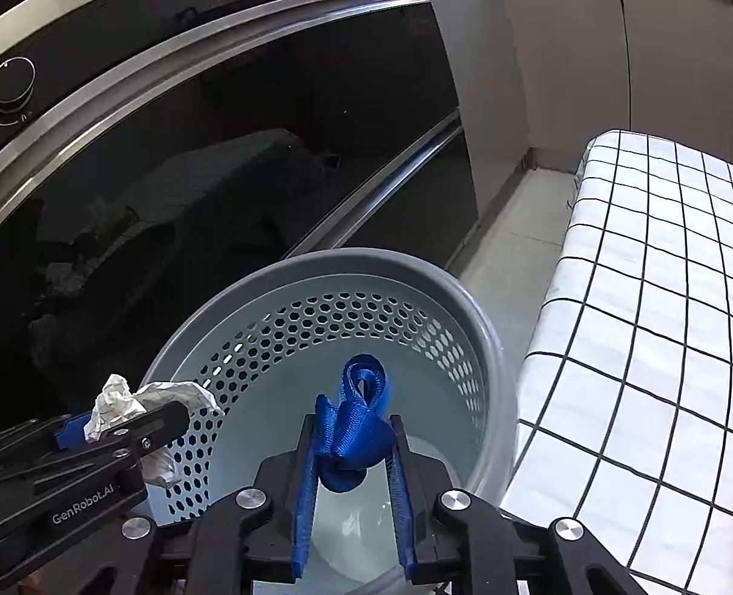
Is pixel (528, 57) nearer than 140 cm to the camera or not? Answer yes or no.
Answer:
Yes.
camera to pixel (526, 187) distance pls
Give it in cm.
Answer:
Relative to the camera, pixel (526, 187) sits at a depth of 109.9 cm.
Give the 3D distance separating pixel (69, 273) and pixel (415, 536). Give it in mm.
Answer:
distance from pixel (69, 273) to pixel (415, 536) is roughly 341 mm
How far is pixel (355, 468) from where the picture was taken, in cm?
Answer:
In this image, the depth of pixel (355, 468) is roughly 10.1 cm.
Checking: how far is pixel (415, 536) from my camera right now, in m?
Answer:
The distance between the lens and pixel (415, 536) is 0.065 m.
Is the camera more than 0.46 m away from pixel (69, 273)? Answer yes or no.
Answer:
No.
